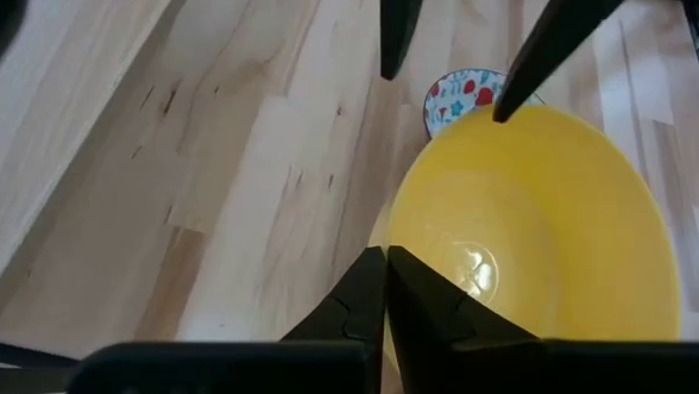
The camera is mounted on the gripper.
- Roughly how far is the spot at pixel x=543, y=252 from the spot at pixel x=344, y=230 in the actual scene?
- 17.9 centimetres
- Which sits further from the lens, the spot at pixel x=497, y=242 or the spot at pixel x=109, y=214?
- the spot at pixel x=109, y=214
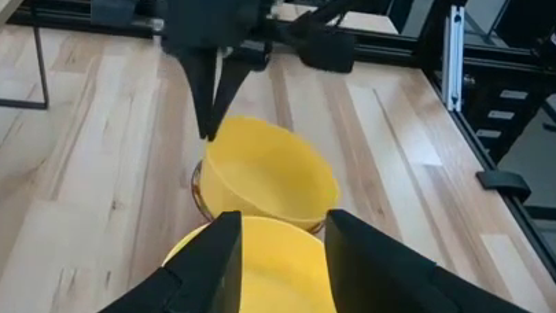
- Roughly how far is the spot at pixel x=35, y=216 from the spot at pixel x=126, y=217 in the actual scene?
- 7.9 centimetres
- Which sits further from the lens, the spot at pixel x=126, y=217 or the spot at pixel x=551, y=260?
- the spot at pixel x=551, y=260
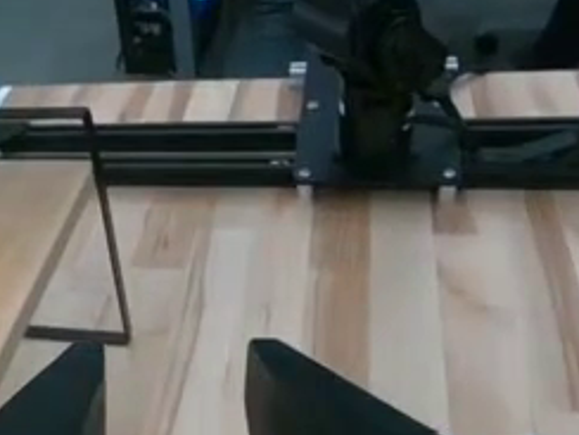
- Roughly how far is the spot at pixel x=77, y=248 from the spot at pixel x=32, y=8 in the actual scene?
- 299.5 centimetres
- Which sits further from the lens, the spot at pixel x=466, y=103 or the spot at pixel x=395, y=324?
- the spot at pixel x=466, y=103
